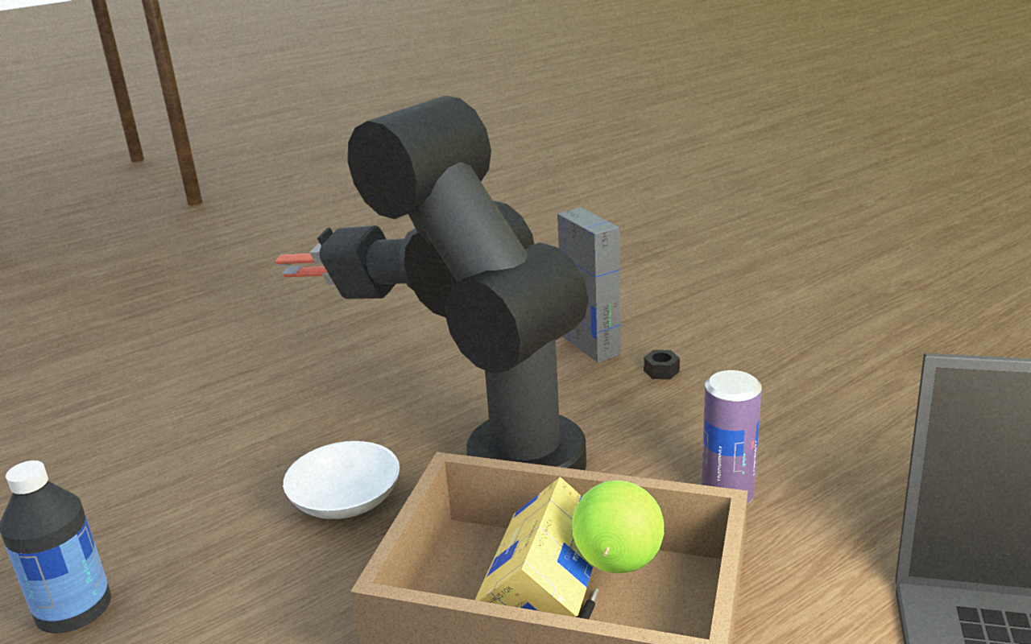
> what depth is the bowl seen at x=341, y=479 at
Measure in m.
1.045
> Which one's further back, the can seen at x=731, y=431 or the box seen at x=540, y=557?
can
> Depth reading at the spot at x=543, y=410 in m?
0.984
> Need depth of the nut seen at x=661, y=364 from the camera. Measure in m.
1.191
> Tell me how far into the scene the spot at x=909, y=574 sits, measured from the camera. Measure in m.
0.842
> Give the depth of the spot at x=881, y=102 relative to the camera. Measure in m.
2.229
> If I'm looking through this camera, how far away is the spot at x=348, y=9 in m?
3.859
